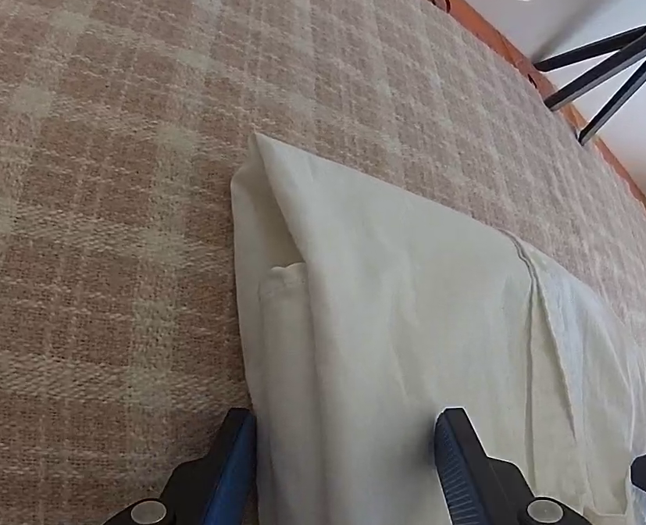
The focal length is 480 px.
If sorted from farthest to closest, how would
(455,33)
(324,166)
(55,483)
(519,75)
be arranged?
(519,75)
(455,33)
(324,166)
(55,483)

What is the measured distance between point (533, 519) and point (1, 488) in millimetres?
107

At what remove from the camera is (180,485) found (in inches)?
3.22

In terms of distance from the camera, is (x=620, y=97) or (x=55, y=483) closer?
(x=55, y=483)

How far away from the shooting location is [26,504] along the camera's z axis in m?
0.08

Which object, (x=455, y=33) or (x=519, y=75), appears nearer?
(x=455, y=33)

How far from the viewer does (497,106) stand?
1.069 feet

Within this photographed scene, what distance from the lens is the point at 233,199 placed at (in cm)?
14.4

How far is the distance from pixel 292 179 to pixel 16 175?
0.08 meters

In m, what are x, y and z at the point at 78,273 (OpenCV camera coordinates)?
(-0.062, 0.002, 0.110)

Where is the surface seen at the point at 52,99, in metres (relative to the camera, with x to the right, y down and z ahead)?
(-0.081, -0.050, 0.122)

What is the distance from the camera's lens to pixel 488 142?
0.940ft

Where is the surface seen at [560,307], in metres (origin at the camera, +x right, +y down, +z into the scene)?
(0.101, 0.018, 0.187)

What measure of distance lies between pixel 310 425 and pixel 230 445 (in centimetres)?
1.8

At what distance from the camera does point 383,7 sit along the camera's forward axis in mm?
274

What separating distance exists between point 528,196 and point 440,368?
0.695 ft

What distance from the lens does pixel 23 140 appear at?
11.2cm

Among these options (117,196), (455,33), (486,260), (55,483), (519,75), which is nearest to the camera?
(55,483)

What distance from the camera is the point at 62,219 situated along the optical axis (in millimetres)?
113

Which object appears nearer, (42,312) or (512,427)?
(42,312)

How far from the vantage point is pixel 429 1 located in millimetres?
343

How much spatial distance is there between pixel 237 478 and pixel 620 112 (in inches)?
27.40

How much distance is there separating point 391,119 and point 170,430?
6.82 inches
